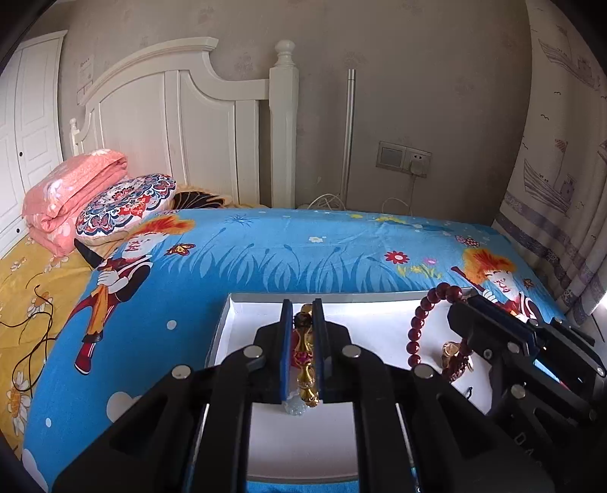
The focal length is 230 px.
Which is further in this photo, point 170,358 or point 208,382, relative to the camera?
point 170,358

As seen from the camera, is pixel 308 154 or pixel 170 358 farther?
pixel 308 154

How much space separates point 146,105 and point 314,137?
72.8 cm

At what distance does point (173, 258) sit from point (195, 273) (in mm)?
54

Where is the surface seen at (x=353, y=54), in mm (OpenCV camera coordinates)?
(152, -593, 514)

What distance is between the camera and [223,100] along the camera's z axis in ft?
2.065

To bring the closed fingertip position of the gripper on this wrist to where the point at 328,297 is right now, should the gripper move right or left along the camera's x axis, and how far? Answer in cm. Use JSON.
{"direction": "right", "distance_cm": 2.6}

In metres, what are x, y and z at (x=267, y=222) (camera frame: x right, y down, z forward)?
(-0.060, -0.045, 0.391)

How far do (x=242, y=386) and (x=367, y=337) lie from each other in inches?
7.18

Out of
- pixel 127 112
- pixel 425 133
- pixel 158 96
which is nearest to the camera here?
pixel 425 133

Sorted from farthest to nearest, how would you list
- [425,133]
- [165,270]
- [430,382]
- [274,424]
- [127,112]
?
1. [127,112]
2. [425,133]
3. [165,270]
4. [274,424]
5. [430,382]

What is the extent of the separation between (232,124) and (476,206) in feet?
2.959

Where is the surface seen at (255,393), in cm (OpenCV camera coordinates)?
(-1.6, 4.9, 6.8)

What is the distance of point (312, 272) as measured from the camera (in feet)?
1.010

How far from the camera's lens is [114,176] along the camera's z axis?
776mm

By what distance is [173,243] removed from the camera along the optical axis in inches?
13.20

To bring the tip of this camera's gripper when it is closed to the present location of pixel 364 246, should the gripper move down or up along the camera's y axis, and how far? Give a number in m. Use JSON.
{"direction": "up", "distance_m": 0.040}

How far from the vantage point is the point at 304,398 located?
0.437 ft

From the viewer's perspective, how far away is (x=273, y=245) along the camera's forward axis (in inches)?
13.82

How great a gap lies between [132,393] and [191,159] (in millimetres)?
836

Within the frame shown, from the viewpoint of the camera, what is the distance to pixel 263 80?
566 millimetres

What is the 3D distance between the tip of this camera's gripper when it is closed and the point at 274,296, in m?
0.105

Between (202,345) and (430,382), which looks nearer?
(430,382)

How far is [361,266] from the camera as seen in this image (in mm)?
321

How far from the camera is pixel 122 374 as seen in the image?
0.161 m

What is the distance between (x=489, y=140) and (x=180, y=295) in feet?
3.027

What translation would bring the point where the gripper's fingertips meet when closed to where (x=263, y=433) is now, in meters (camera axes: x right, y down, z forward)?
(-0.031, 0.111, 0.011)
